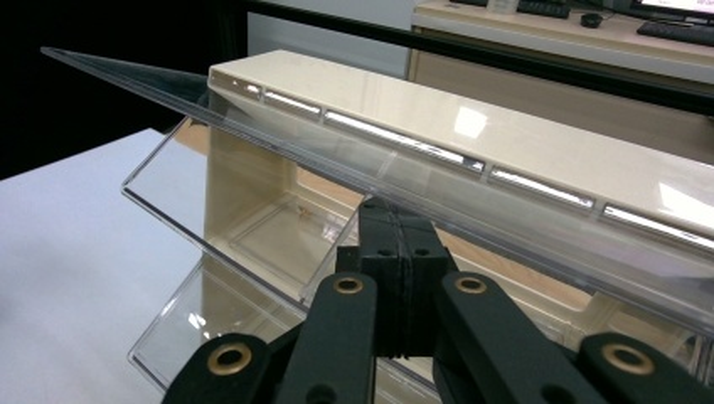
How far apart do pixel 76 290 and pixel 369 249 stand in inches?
17.21

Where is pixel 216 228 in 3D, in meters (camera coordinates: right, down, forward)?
(-0.103, 0.019, 0.269)

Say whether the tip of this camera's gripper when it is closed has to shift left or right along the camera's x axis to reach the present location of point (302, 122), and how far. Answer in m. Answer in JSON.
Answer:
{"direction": "left", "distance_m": 0.038}

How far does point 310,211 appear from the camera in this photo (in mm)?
305

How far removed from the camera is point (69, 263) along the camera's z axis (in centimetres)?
41.7

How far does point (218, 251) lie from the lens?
6.57 inches

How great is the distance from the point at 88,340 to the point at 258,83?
310 millimetres

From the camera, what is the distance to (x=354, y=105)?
0.191 metres

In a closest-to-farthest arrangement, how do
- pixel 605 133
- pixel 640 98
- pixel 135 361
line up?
1. pixel 135 361
2. pixel 640 98
3. pixel 605 133

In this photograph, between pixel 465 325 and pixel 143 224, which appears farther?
pixel 143 224

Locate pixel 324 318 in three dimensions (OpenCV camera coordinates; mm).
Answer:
(-5, 20, 61)

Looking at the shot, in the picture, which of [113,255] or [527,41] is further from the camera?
[527,41]

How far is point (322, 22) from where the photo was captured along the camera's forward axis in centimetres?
117.0

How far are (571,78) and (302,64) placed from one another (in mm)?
846

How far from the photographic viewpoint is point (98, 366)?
32.5 centimetres

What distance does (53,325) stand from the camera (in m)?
0.353

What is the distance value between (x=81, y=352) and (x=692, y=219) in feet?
1.440

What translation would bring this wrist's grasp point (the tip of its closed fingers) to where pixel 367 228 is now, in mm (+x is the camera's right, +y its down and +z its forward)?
(-6, 0, -19)

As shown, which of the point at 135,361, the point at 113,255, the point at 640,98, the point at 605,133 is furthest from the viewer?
the point at 605,133

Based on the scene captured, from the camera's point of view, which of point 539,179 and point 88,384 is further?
point 88,384

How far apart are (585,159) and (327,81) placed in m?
0.141

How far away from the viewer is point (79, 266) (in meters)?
0.413

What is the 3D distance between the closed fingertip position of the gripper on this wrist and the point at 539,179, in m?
0.065

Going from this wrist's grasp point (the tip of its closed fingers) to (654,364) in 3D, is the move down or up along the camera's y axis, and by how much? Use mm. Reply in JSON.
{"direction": "down", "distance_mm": 17}

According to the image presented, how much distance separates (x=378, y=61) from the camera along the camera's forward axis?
149.0 centimetres

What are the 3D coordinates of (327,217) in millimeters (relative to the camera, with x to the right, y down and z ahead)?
(-23, 13, 299)

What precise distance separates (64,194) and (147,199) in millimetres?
443
